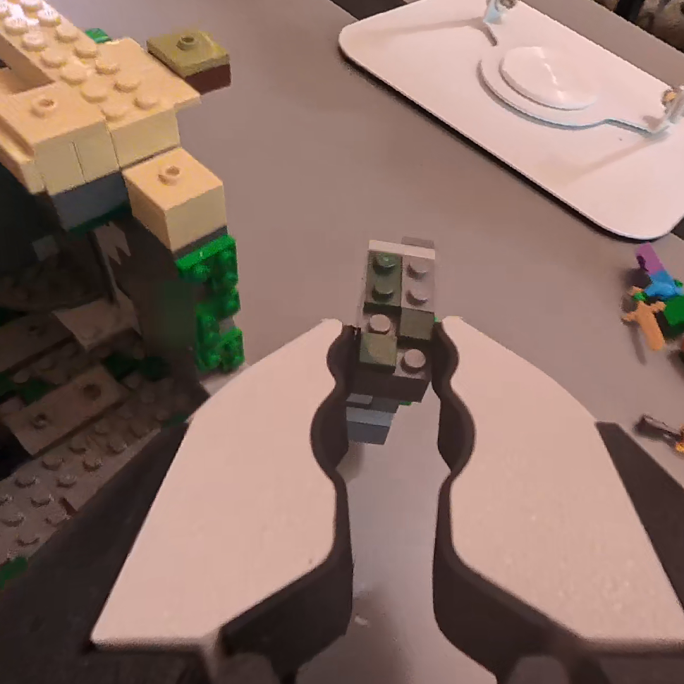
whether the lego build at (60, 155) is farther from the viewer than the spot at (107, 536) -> yep
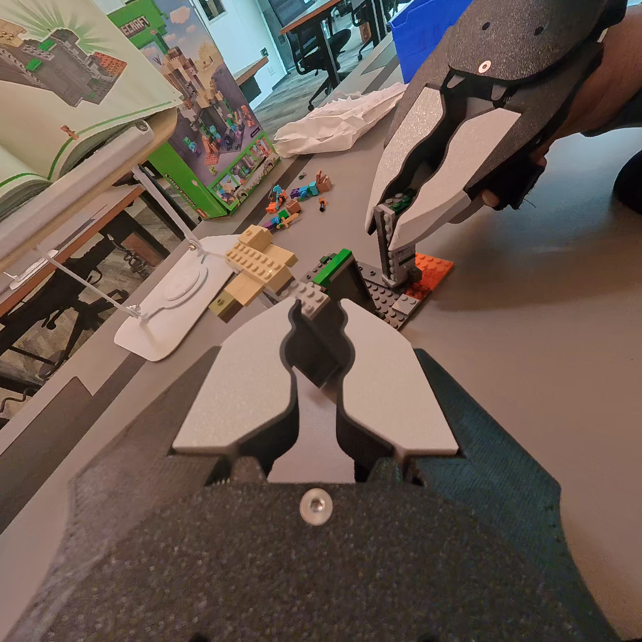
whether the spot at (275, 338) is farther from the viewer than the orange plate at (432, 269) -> nope
